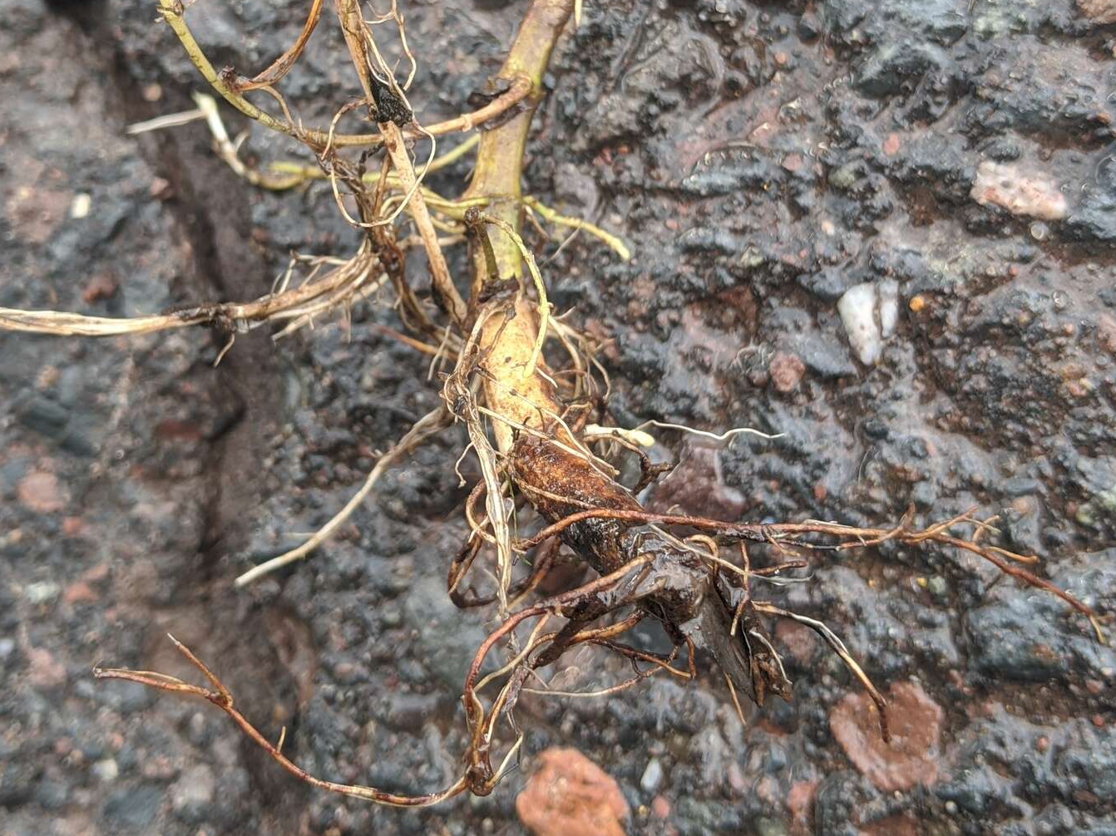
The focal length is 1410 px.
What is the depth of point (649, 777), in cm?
16.8
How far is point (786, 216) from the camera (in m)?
0.177
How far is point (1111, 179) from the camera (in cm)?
16.6
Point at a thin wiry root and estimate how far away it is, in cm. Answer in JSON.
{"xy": [264, 745], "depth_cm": 15.1}
